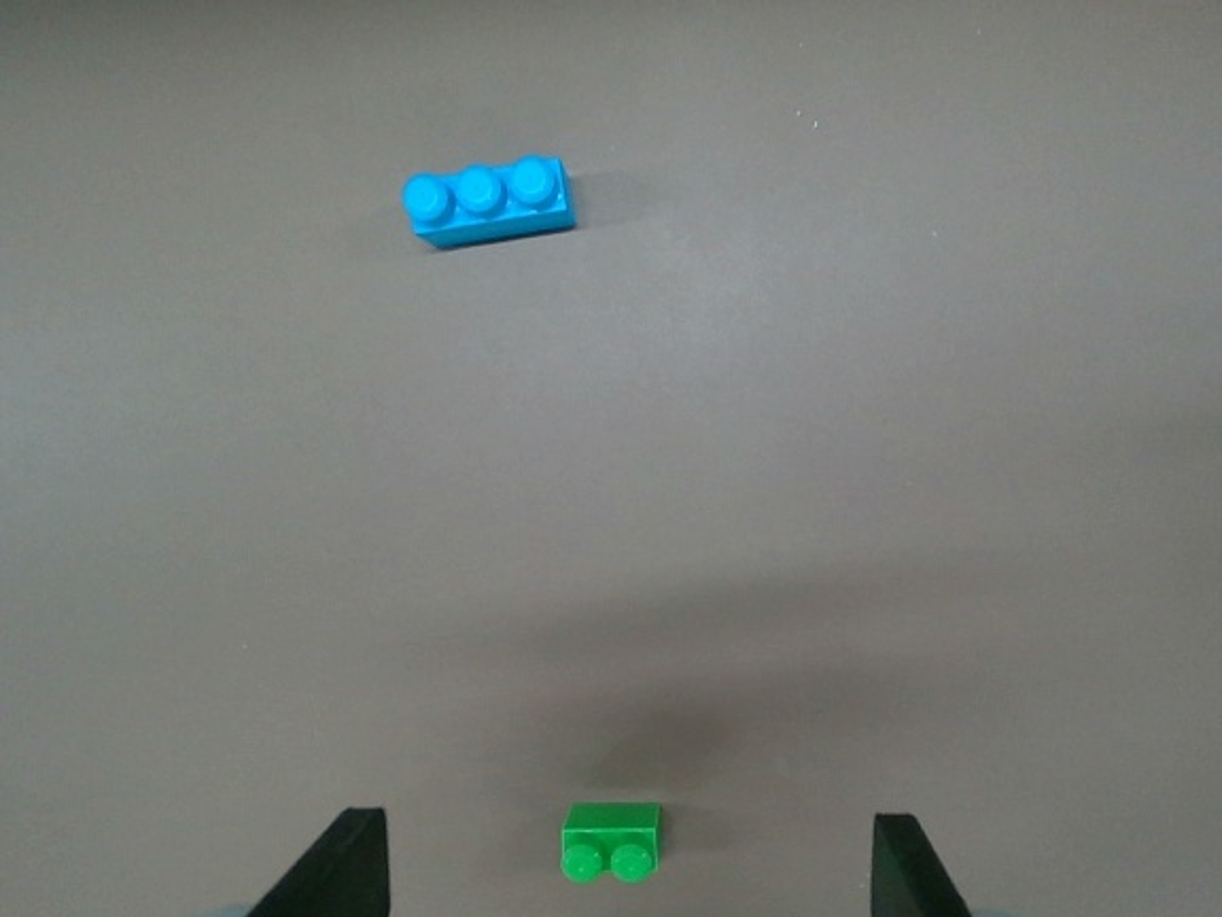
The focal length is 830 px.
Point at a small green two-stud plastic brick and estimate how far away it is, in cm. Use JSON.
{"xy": [605, 837], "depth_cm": 53.4}
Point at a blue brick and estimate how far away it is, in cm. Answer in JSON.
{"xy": [516, 200], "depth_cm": 48.3}
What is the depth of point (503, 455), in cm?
54.3
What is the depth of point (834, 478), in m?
0.54
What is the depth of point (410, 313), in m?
0.53
